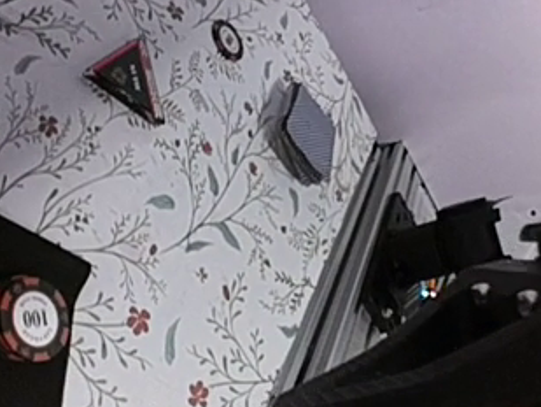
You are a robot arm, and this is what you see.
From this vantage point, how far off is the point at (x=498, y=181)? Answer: around 31.1 inches
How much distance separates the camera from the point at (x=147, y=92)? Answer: around 15.4 inches
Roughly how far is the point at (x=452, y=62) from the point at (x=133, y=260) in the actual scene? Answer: around 20.9 inches
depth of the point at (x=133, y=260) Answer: around 13.7 inches
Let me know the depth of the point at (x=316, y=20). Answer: around 27.1 inches
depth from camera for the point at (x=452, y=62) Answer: around 28.4 inches
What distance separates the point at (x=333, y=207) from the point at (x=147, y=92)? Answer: around 10.0 inches
